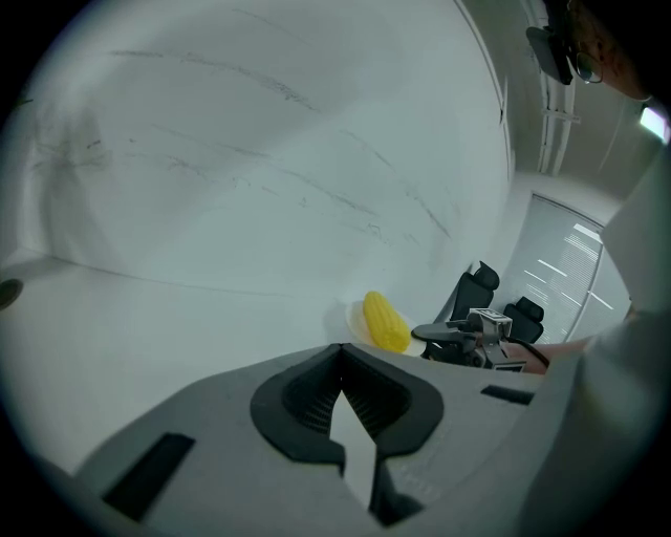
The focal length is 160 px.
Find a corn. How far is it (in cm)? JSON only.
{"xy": [390, 333], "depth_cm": 19.9}
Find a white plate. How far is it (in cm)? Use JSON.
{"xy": [358, 325], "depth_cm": 25.7}
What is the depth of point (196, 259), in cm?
19.3
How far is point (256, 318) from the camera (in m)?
0.246
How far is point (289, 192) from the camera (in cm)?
22.3
